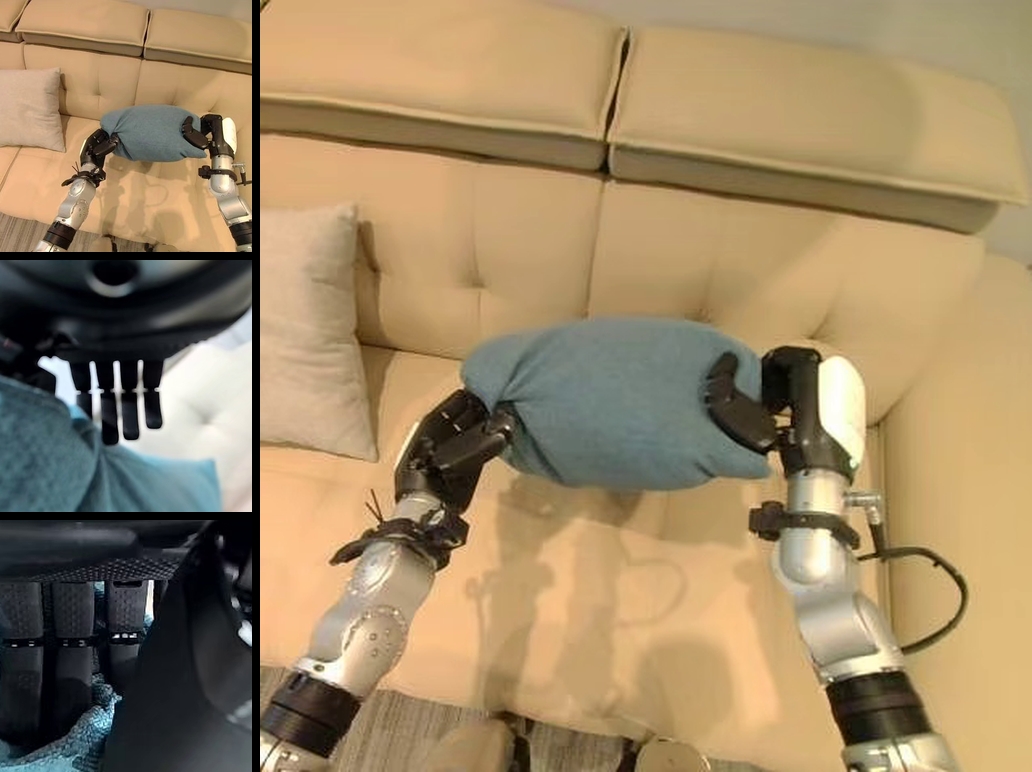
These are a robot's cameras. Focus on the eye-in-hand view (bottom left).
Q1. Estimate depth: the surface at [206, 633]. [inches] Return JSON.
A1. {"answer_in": 2.4}

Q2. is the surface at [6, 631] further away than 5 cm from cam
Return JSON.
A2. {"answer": true}

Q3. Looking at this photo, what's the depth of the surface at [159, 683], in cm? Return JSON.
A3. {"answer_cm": 7.0}

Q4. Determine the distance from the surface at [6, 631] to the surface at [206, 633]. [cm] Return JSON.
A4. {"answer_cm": 6.3}

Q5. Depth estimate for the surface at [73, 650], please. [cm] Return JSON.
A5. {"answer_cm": 11.1}

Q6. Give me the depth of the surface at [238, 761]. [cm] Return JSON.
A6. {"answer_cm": 6.3}

